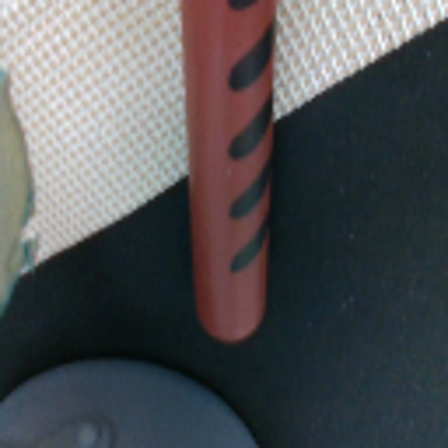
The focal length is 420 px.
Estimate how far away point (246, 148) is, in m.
0.087
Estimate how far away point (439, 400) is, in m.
0.146
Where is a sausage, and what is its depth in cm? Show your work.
Pixel: (229, 176)
Edges: (190, 171), (271, 171)
Apparent size = 271 - 190 = 81 px
Actual size ≈ 1.7 cm
Depth = focal length · actual size / apparent size = 420 · 1.7 / 81 = 8.8 cm
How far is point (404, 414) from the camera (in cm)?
14.9
